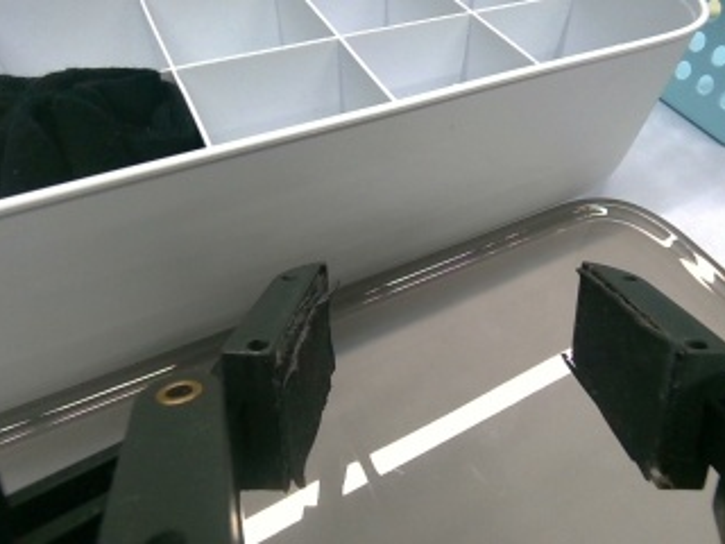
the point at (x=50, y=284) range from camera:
12.1 centimetres
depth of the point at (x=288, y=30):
24.2 centimetres
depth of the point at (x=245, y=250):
14.1 centimetres
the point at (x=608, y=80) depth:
15.4 centimetres
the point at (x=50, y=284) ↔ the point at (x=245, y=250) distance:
4.6 centimetres
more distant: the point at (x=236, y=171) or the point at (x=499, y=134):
the point at (x=499, y=134)
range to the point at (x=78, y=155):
13.5 centimetres
